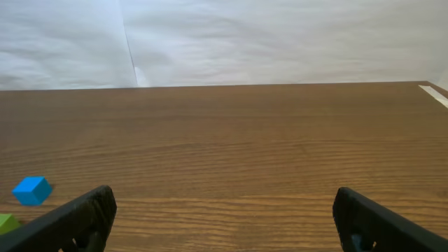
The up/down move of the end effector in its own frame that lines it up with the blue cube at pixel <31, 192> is 139 mm down.
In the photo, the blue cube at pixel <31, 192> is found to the left of the gripper.
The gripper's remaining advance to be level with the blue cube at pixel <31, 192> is 143 mm.
